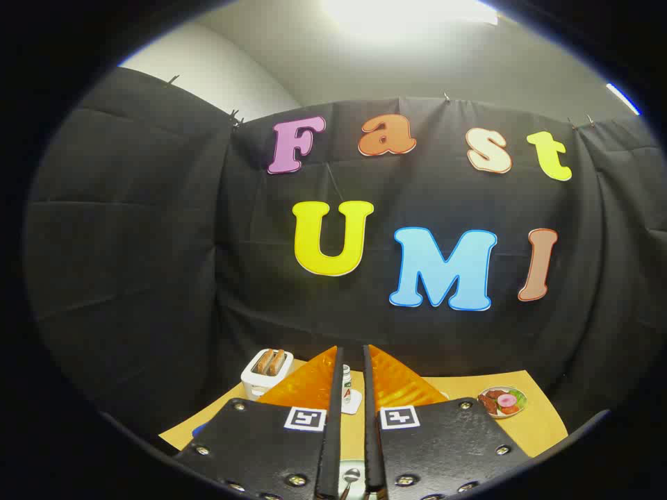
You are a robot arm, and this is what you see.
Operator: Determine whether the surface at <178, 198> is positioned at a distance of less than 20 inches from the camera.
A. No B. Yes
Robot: A. No
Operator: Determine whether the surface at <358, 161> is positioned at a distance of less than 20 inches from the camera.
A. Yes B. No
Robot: B. No
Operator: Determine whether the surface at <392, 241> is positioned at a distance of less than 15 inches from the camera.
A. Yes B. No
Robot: B. No
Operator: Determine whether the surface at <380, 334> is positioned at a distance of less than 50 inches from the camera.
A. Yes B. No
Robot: A. Yes
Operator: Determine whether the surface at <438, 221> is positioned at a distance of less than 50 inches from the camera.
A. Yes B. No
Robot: A. Yes
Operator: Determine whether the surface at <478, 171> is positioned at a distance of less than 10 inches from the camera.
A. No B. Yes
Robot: A. No
